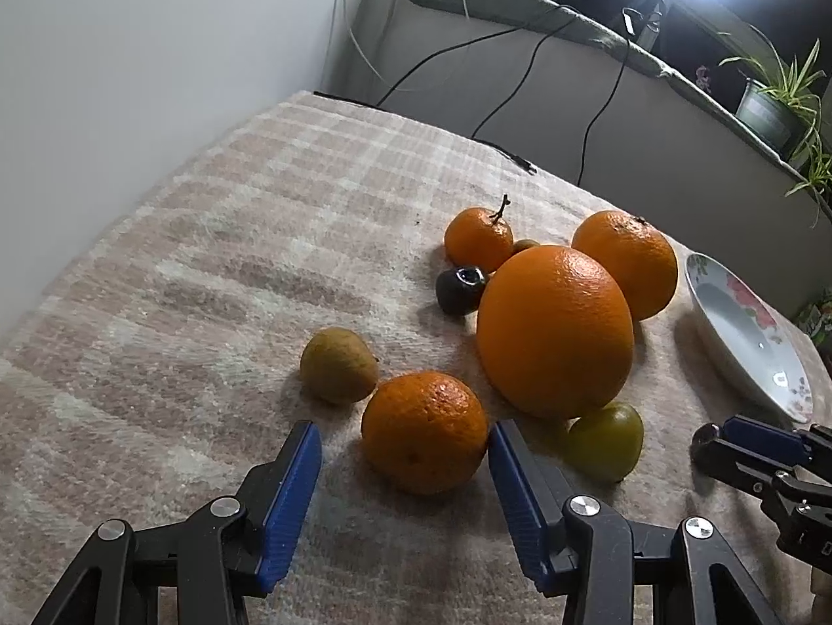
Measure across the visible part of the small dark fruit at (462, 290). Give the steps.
Real size ≈ 2.1 cm
Endpoints: (457, 268), (468, 313)
Size in pixels = √((468 − 457)² + (313 − 268)²) = 46 px
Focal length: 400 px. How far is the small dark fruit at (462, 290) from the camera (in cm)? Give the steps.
Distance = focal length × real size / size in pixels = 400 × 2.1 / 46 = 18.3 cm
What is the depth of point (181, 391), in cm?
12.4
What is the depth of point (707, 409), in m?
0.199
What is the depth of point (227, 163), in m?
0.230
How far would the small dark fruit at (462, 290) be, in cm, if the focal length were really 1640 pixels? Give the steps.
Distance = focal length × real size / size in pixels = 1640 × 2.1 / 46 = 74.9 cm
